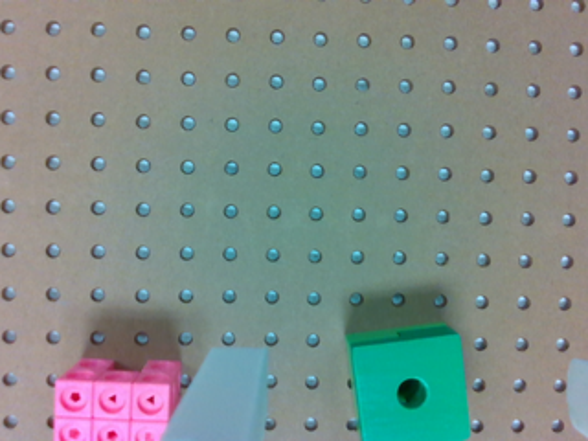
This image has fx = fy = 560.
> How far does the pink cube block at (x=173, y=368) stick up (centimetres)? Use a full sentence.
As it sits, the pink cube block at (x=173, y=368) is 2.0 centimetres tall.
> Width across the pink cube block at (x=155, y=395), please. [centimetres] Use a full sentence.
Edge to edge, the pink cube block at (x=155, y=395) spans 2.5 centimetres.
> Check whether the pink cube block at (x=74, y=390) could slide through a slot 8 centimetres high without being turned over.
Yep.
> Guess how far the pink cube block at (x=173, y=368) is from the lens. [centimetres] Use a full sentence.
Measured from the camera, the pink cube block at (x=173, y=368) is 32.5 centimetres away.
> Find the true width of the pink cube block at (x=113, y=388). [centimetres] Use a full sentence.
The width of the pink cube block at (x=113, y=388) is 1.9 centimetres.
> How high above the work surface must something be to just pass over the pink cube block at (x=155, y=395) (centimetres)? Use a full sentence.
The top of the pink cube block at (x=155, y=395) is 3.8 centimetres above the work surface.
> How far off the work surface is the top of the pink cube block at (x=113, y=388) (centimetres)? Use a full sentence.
The top of the pink cube block at (x=113, y=388) is 3.8 centimetres above the work surface.
